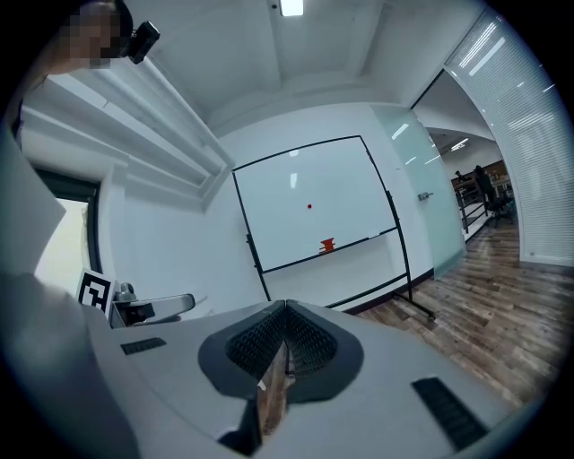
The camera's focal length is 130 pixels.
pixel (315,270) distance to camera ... 1.3 m
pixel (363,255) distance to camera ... 1.3 m
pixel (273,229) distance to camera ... 1.0 m
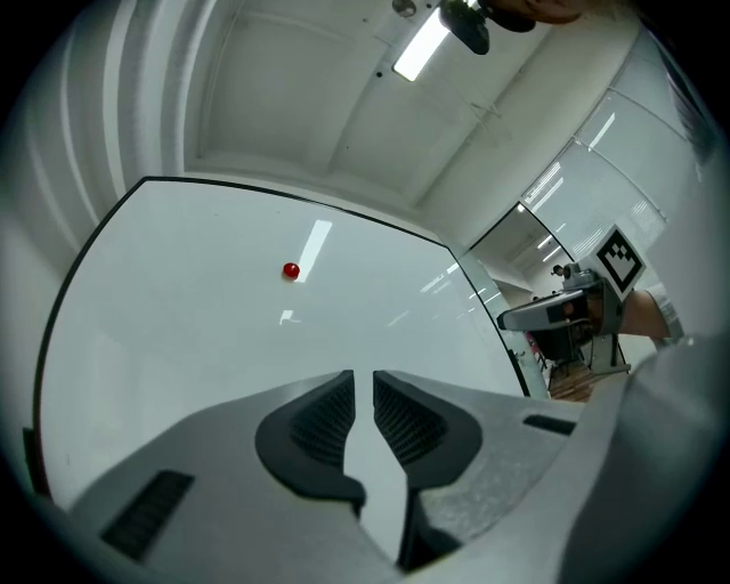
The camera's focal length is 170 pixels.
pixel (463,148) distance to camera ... 2.0 m
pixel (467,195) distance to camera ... 2.1 m
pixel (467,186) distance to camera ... 2.1 m
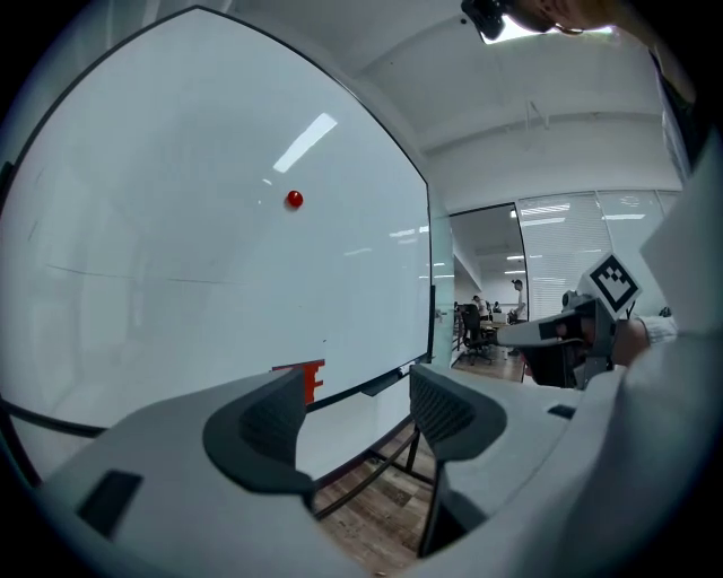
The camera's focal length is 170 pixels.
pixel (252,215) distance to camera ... 0.2 m
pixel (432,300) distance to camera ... 0.8 m
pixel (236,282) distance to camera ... 0.2 m
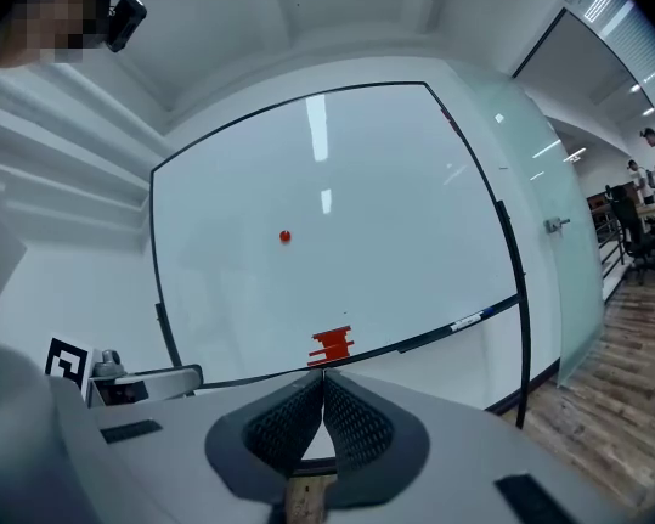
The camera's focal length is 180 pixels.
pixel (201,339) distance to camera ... 0.5 m
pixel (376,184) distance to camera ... 0.5 m
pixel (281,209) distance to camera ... 0.5 m
